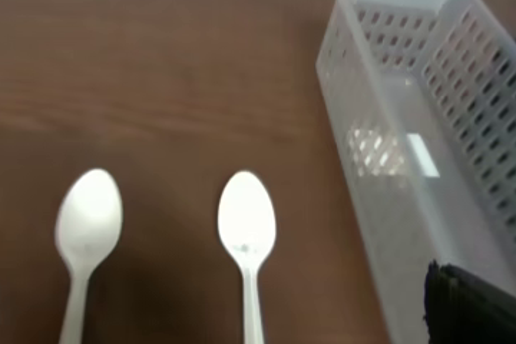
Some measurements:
- How much reach is still needed along the approach axis to get level with the white plastic utensil at (245, 204)? No need to be exact.
- 18cm
- How much reach is still needed along the approach axis to get level with the white basket at (490, 191)? No need to be exact.
- 22cm
- How far is the white basket at (490, 191) displaced sideways from the gripper fingers? No need to be exact.
- 21cm to the right
- how much to nudge the hand left or right for the white plastic utensil at (245, 204)
No need to be exact.
- 3cm to the right
